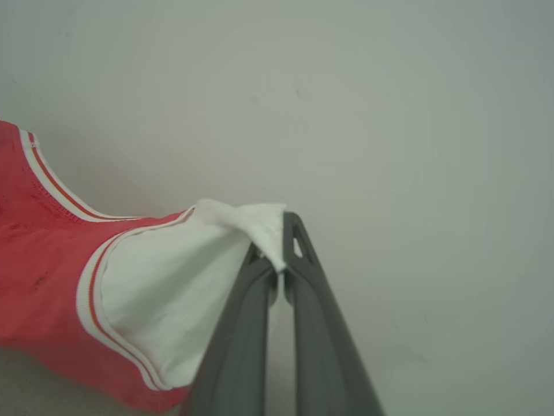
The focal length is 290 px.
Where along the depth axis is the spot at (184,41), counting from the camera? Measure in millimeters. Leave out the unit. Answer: 278
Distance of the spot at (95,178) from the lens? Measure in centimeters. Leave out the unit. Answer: 38.6
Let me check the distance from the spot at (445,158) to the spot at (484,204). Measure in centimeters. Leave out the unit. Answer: 5.6
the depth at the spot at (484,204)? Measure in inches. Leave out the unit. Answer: 9.8
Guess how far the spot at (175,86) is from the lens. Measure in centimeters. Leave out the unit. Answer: 29.8
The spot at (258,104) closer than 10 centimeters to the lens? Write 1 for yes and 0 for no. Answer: 0
